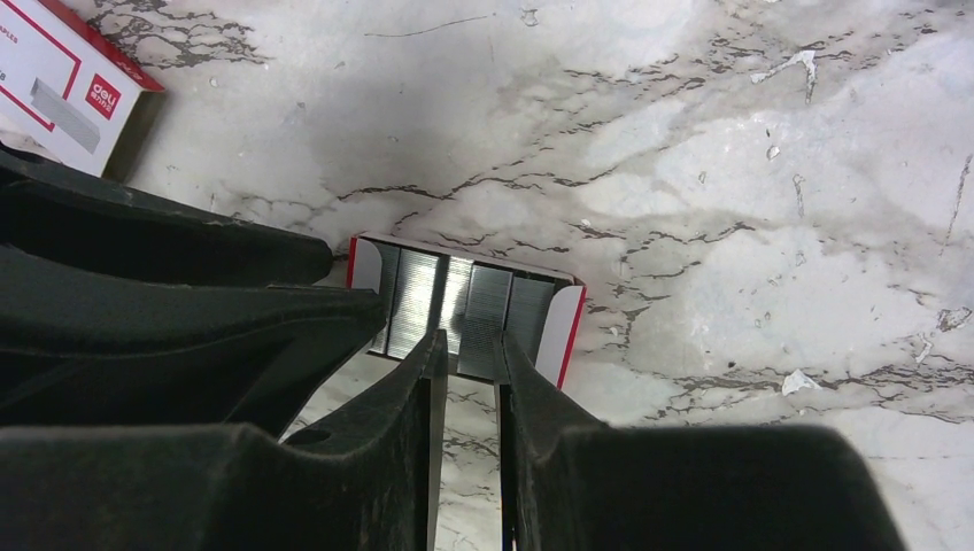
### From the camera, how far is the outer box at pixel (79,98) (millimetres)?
152 mm

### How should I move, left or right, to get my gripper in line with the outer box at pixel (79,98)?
Left

